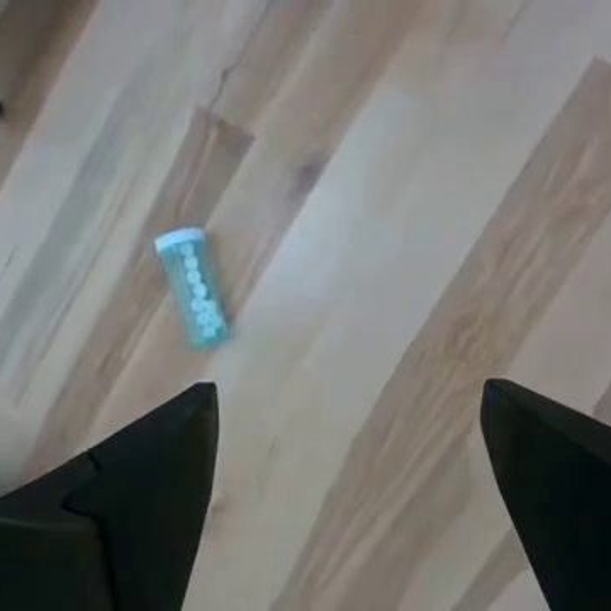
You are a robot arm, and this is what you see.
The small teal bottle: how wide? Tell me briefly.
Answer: I'd estimate 2.4 cm.
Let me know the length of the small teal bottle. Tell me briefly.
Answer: I'd guess 6.6 cm.
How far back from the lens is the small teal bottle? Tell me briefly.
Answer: Somewhere near 29.2 cm.
